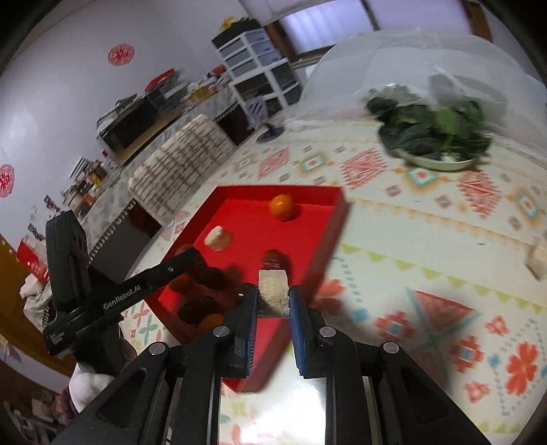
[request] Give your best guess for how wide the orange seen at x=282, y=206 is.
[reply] 3.1 centimetres
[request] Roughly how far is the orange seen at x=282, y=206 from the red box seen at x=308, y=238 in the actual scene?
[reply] 5.1 centimetres
